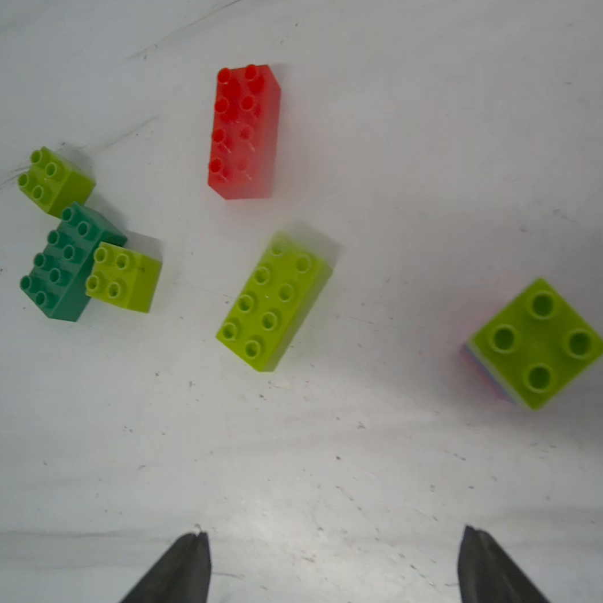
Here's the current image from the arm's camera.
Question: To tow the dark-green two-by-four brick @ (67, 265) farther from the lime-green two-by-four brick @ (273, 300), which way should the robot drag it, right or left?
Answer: left

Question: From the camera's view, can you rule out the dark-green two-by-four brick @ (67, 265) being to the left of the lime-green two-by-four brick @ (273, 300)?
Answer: no

